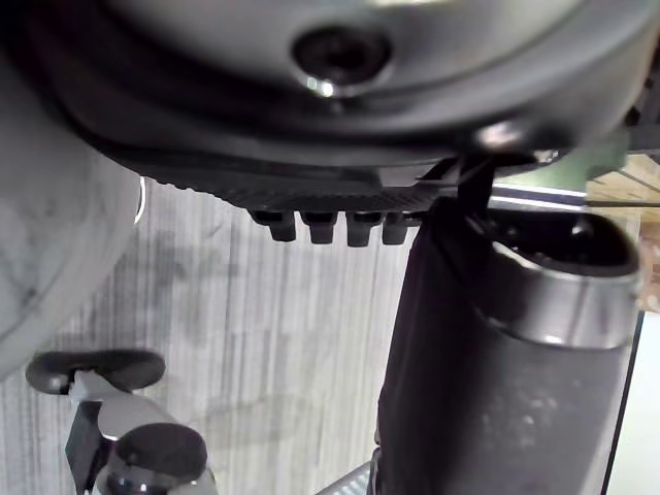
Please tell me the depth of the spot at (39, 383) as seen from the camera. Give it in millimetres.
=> about 484 millimetres
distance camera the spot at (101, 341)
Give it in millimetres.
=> about 549 millimetres
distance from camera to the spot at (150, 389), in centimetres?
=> about 61.1 centimetres
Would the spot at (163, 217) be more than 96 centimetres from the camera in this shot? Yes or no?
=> no
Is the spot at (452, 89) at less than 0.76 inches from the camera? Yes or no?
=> no
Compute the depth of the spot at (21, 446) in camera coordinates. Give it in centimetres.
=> about 51.1 centimetres
